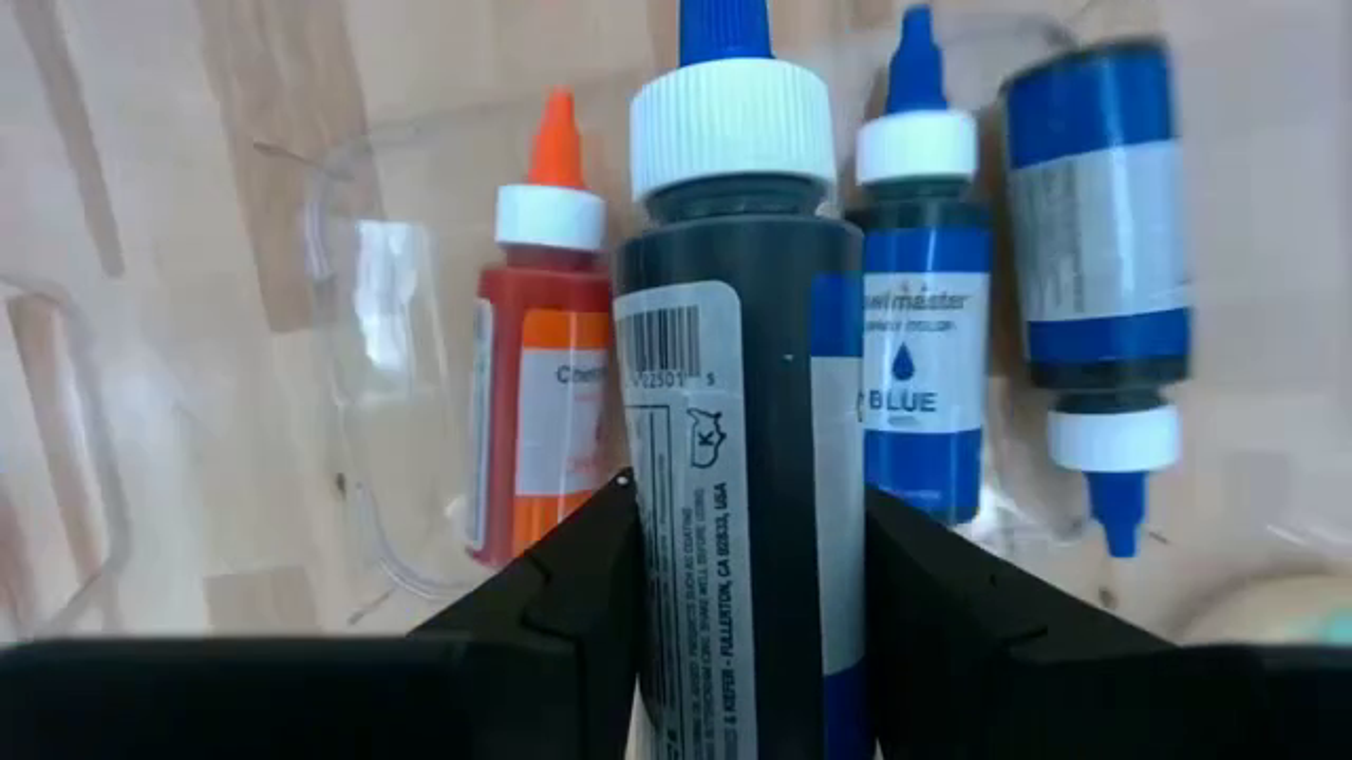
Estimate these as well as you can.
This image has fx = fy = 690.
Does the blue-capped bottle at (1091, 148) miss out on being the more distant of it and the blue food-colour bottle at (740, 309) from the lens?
no
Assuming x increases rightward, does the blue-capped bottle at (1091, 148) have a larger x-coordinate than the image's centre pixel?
yes
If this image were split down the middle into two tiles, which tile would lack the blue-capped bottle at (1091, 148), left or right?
left
